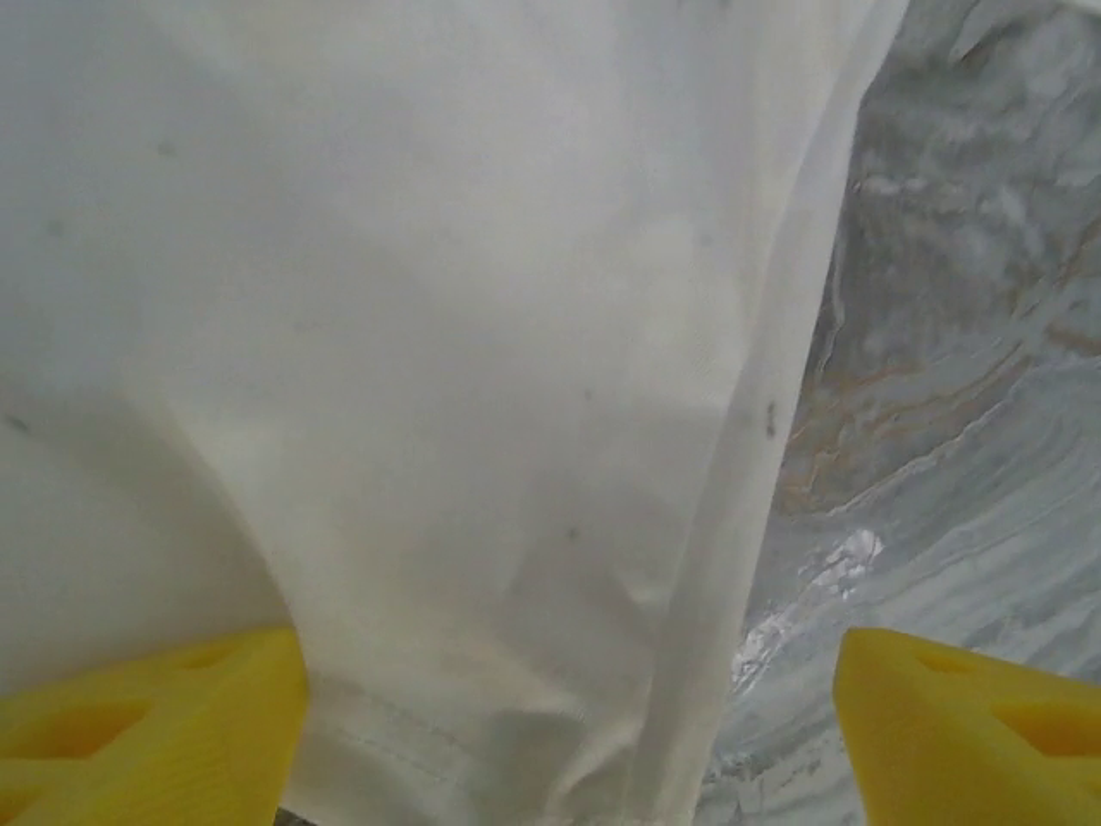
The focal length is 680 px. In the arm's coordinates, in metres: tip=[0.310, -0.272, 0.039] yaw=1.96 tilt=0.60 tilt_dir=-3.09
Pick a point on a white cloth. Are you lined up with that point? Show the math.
White cloth: at (406, 308)
Where the gripper would land if it went straight down: (546, 643)
Offset right in the picture ≈ -0.023 m
Offset up in the picture ≈ 0.053 m
Picture right, in the arm's axes = (cos(yaw), sin(yaw)) = (cos(1.96), sin(1.96)) = (-0.379, 0.925)
Picture up, in the arm's axes = (-sin(yaw), cos(yaw)) = (-0.925, -0.379)
Move = offset right × picture right + offset up × picture up = -0.023 × (-0.379, 0.925) + 0.053 × (-0.925, -0.379) = (-0.040, -0.041) m
Goal = tip + move = (0.310, -0.272) + (-0.040, -0.041) = (0.270, -0.313) m
Length of the move = √((-0.040)² + (-0.041)²) = 0.057 m
Lined up (within 0.02 m)? 0.057 ≥ 0.02, so no
